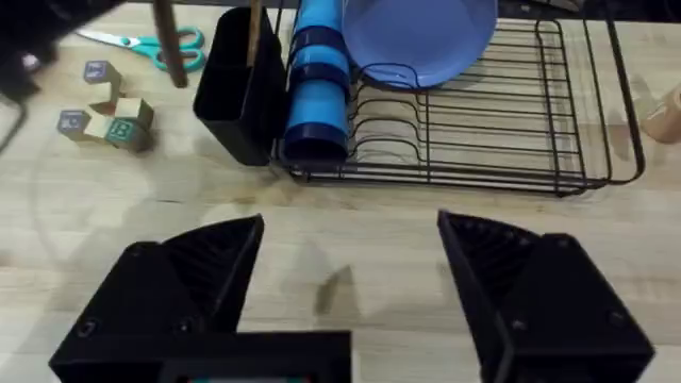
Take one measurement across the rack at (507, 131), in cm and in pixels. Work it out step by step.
Physical size: about 39.3 cm
Edges: (280, 164), (629, 87)
Apparent size = sqrt((629 - 280)^2 + (164 - 87)^2) = 357 px
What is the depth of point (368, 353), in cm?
42.3
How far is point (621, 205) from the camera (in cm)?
48.1
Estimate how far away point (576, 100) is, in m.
0.54
